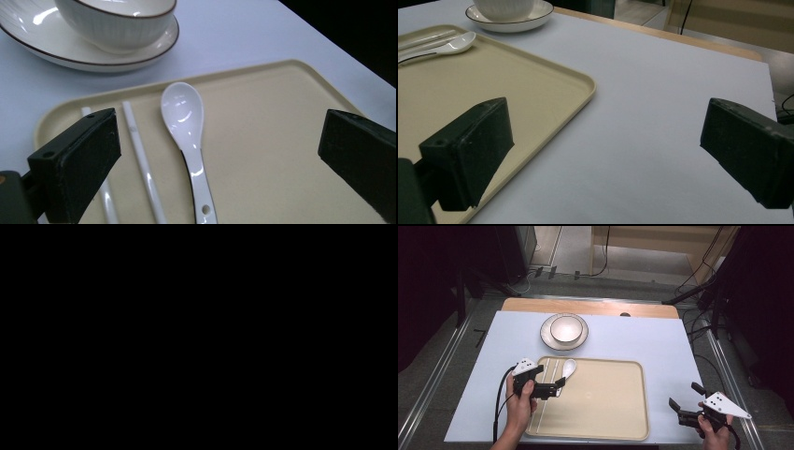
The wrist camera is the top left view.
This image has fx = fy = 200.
Query: The spot at pixel [75, 62] is how far from the camera in inches? Roughly is fine.
Result: 7
Query: The spot at pixel [171, 44] is how far from the camera in inches? Roughly is fine.
Result: 9
Query: The white ceramic spoon at [184, 115] is how far from the camera in inches? Roughly is fine.
Result: 8
